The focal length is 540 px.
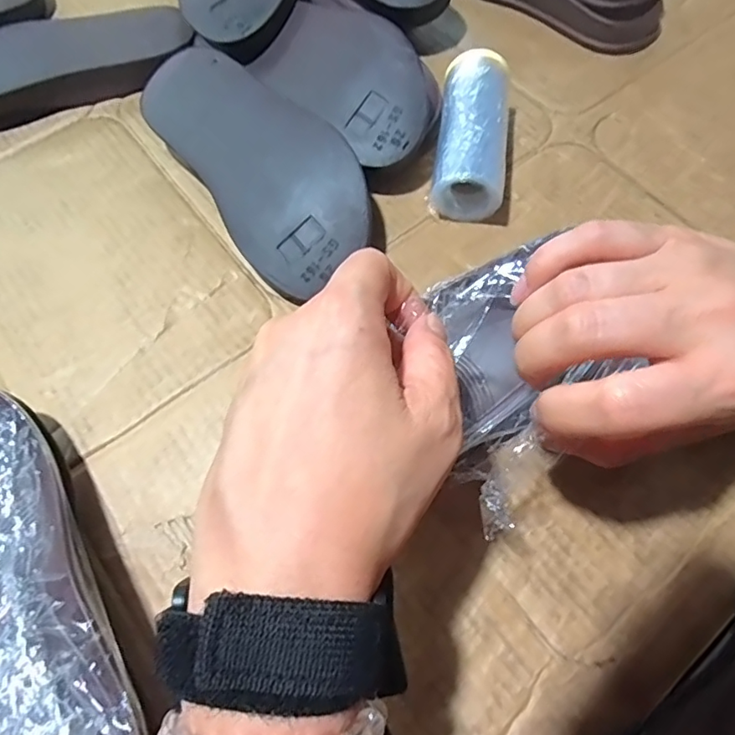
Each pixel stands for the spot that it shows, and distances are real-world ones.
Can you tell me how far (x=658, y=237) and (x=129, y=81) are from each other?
37.3 centimetres

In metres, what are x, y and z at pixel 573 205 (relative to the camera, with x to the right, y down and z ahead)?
(0.130, -0.102, 0.338)

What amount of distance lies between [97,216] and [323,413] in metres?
0.27

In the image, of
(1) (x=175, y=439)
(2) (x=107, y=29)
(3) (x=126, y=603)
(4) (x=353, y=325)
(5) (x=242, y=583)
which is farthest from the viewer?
(2) (x=107, y=29)

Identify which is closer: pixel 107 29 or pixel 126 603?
pixel 126 603

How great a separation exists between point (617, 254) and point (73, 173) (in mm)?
348

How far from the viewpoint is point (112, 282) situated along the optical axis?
1.055 ft

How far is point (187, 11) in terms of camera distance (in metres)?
0.37

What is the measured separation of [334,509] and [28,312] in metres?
0.27

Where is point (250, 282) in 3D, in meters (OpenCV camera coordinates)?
(-0.070, -0.051, 0.322)

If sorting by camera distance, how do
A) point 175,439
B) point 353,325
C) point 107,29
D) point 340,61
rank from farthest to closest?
point 107,29 > point 340,61 > point 175,439 > point 353,325

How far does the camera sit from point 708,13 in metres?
0.42

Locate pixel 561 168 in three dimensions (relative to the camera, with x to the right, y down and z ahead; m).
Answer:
(0.128, -0.132, 0.354)

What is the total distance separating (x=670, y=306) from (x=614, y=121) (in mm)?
261

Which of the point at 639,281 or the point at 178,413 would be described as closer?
the point at 639,281

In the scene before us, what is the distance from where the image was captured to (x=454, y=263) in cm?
32.1

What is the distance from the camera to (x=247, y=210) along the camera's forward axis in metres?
0.31

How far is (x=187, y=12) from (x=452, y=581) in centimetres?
40.0

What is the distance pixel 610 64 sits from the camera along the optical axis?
395mm

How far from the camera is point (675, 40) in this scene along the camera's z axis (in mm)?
407

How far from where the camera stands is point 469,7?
427 mm

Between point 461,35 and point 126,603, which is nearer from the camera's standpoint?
point 126,603

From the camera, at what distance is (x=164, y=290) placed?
319 mm
